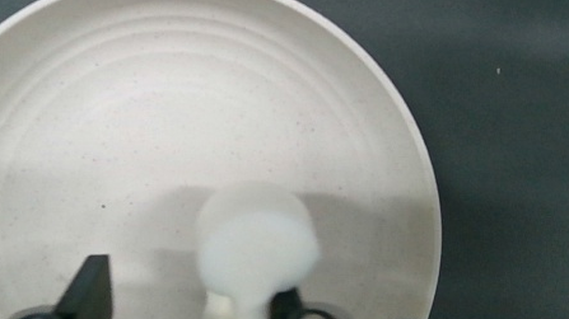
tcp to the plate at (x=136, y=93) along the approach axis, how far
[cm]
Around 3.6 cm.
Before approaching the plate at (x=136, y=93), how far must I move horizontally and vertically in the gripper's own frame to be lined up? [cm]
2.2 cm to the left, then 6.8 cm up.
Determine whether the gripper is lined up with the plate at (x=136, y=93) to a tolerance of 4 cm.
No.
